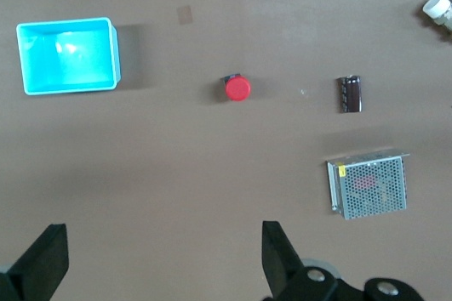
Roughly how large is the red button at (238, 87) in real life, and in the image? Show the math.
Physical size ≈ 3.8 cm
Edges: (238, 76), (238, 100)
Size in pixels = 100 - 76 = 24 px
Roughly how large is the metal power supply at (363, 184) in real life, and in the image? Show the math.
Physical size ≈ 12.6 cm
Edges: (330, 190), (405, 178)
Size in pixels = sqrt((405 - 330)^2 + (190 - 178)^2) = 76 px
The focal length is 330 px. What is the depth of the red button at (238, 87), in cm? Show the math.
Distance from the camera = focal length * physical size / size in pixels = 330 * 3.8 / 24 = 52.2 cm
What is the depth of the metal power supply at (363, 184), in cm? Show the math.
Distance from the camera = focal length * physical size / size in pixels = 330 * 12.6 / 76 = 54.7 cm
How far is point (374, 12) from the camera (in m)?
0.56
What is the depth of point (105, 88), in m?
0.51
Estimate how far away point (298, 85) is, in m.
0.58
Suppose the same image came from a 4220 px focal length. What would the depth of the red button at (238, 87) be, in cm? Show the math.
Distance from the camera = focal length * physical size / size in pixels = 4220 * 3.8 / 24 = 668.2 cm
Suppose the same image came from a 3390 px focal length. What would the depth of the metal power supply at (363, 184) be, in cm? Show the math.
Distance from the camera = focal length * physical size / size in pixels = 3390 * 12.6 / 76 = 562.0 cm
